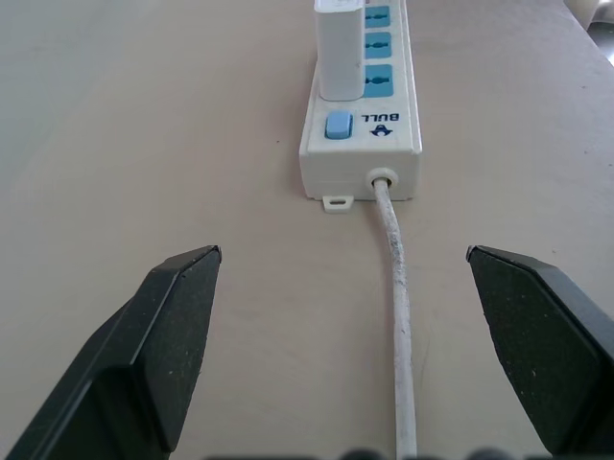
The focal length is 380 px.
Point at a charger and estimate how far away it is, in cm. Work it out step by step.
Location: (341, 49)
Endpoints: (318, 50), (364, 50)
Size in the image = 364 − 318 = 46 px
True size ≈ 2.2 cm
Depth = focal length × true size / size in the image = 380 × 2.2 / 46 = 18.2 cm
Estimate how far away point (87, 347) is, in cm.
6.1
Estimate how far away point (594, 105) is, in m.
0.227
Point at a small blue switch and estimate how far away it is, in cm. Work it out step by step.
Location: (338, 126)
Endpoints: (325, 125), (352, 125)
Size in the image = 352 − 325 = 27 px
True size ≈ 1.3 cm
Depth = focal length × true size / size in the image = 380 × 1.3 / 27 = 18.3 cm
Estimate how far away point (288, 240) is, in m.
0.196
